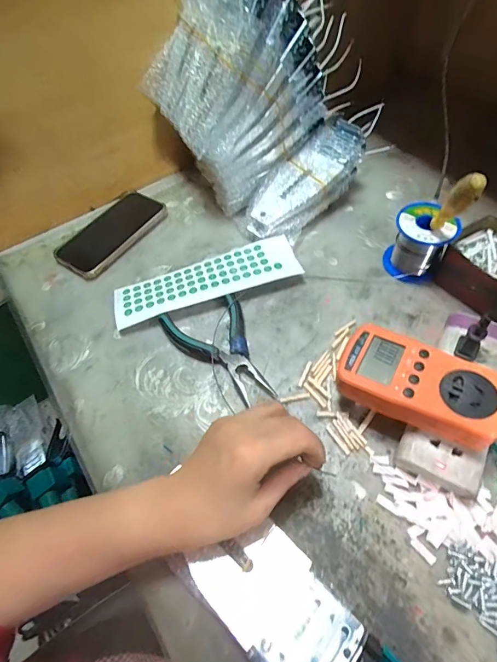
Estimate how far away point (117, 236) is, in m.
0.485
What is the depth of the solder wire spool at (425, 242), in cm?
41.5
